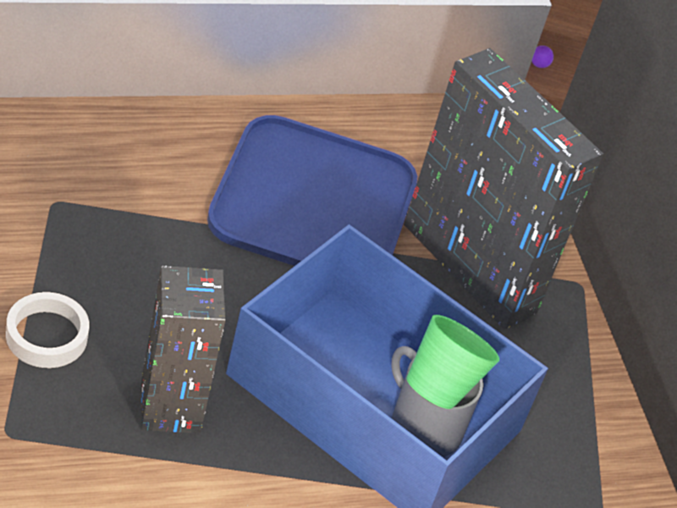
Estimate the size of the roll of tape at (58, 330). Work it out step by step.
True span ≈ 9.3 cm
Edge pixels: (7, 326), (87, 333)
Span in the image = √((87 − 7)² + (333 − 326)²) = 80 px
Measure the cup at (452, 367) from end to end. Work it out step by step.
True span ≈ 7.6 cm
Edge pixels: (419, 345), (476, 383)
Span in the image = √((476 − 419)² + (383 − 345)²) = 69 px
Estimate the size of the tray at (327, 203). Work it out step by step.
True span ≈ 24.2 cm
Edge pixels: (226, 171), (401, 227)
Span in the image = √((401 − 226)² + (227 − 171)²) = 184 px
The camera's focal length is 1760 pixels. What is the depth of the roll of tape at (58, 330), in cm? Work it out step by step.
Distance from the camera = focal length × true span ÷ span in the image = 1760 × 9.3 ÷ 80 = 204.6 cm
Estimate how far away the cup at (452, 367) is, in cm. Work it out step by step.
Distance from the camera = focal length × true span ÷ span in the image = 1760 × 7.6 ÷ 69 = 193.9 cm
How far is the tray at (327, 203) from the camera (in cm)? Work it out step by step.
Distance from the camera = focal length × true span ÷ span in the image = 1760 × 24.2 ÷ 184 = 231.5 cm
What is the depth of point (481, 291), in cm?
222.6
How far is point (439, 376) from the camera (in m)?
1.948
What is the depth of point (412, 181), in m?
2.353
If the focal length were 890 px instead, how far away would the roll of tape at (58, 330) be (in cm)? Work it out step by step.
Distance from the camera = focal length × true span ÷ span in the image = 890 × 9.3 ÷ 80 = 103.5 cm
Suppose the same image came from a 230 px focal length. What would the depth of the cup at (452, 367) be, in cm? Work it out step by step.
Distance from the camera = focal length × true span ÷ span in the image = 230 × 7.6 ÷ 69 = 25.3 cm
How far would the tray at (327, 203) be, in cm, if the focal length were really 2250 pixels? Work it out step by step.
Distance from the camera = focal length × true span ÷ span in the image = 2250 × 24.2 ÷ 184 = 295.9 cm
